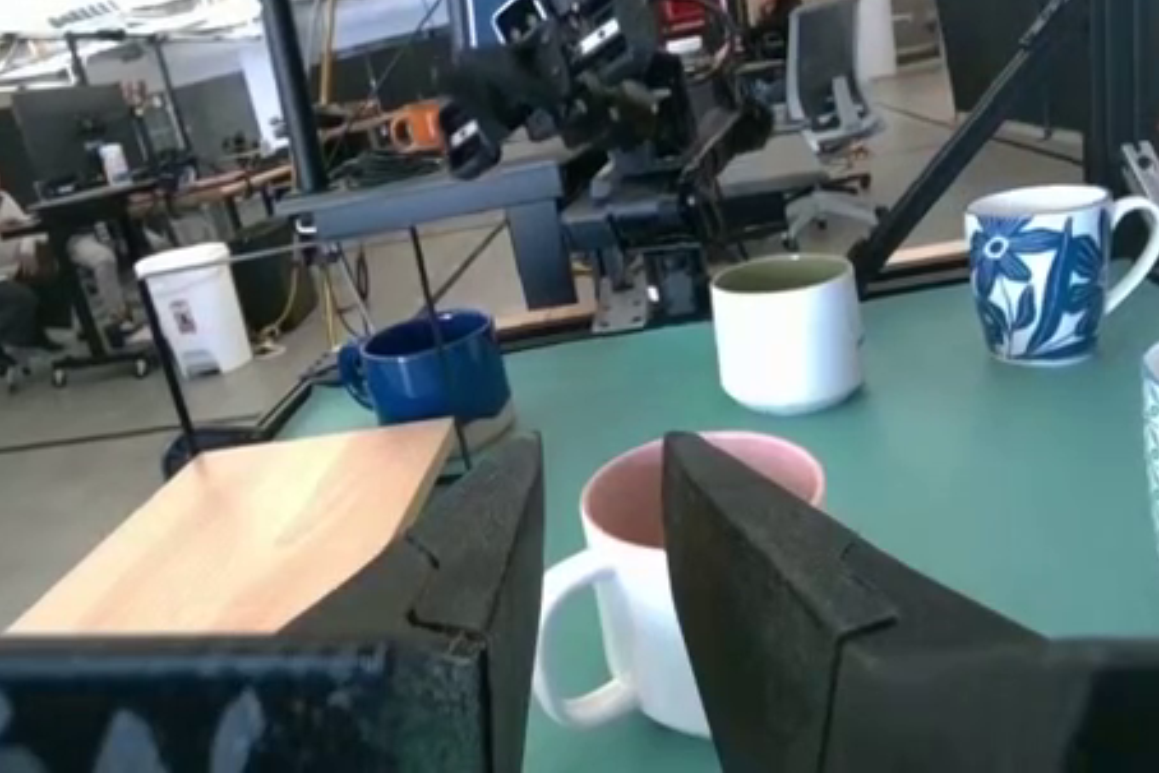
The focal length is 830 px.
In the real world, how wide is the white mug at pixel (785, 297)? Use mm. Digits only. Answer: 96
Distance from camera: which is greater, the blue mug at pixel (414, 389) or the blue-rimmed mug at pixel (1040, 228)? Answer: blue mug
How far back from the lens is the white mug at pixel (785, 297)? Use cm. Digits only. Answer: 53.8
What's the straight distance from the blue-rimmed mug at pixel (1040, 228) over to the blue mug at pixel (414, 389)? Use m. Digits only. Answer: 0.425
